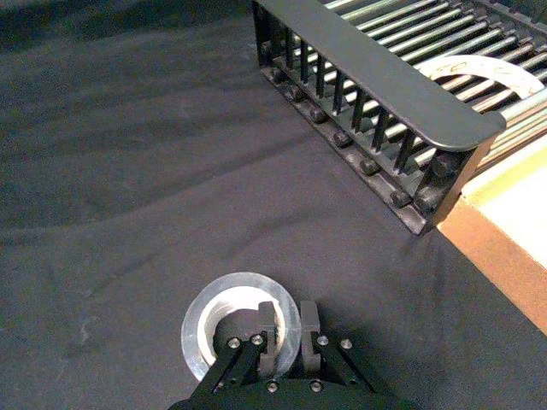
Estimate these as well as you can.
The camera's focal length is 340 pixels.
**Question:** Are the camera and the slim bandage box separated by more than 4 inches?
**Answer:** can't see any slim bandage box

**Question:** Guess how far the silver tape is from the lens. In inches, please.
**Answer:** 7.5 inches

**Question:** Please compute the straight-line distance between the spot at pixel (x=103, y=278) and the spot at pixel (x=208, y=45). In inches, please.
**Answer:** 10.4 inches

